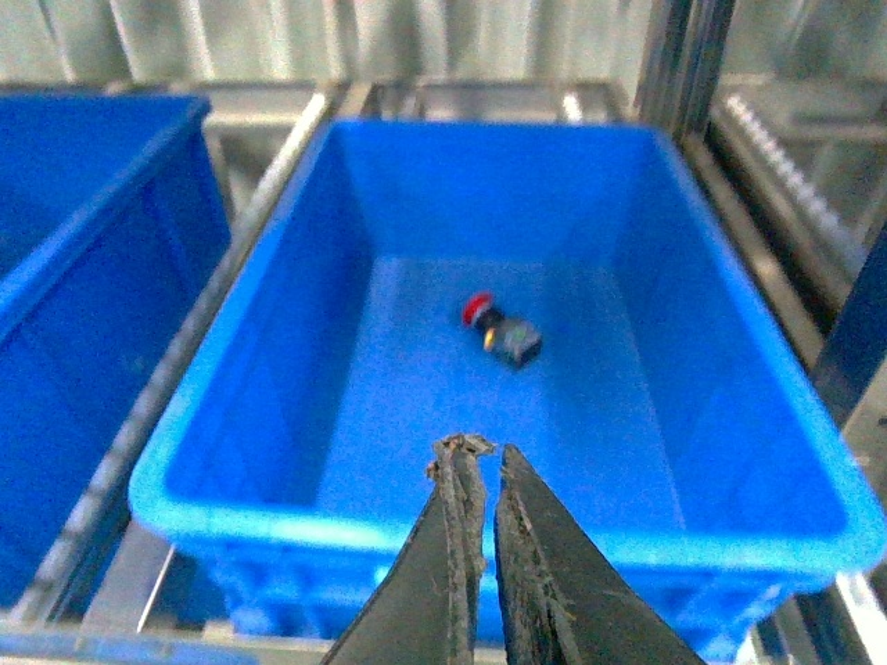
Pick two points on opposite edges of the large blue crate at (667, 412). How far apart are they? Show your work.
Physical size ≈ 35.2 cm
Opposite edges: (193, 366), (818, 401)
Size in the image = √((818 − 193)² + (401 − 366)²) = 626 px
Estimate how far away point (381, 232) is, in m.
0.674
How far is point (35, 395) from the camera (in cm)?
40.5
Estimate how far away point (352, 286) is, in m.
0.635
